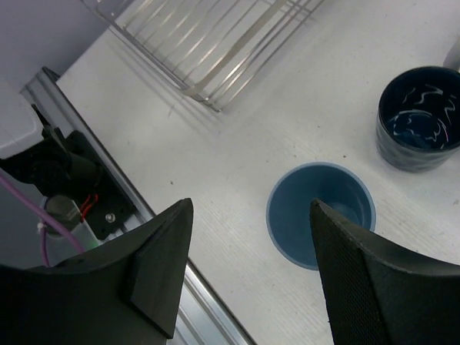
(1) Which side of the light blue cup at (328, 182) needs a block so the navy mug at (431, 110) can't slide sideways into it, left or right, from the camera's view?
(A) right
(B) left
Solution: (A)
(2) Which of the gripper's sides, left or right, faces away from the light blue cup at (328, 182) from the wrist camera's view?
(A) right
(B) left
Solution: (B)
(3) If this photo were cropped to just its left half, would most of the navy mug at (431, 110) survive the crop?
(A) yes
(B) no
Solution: (B)
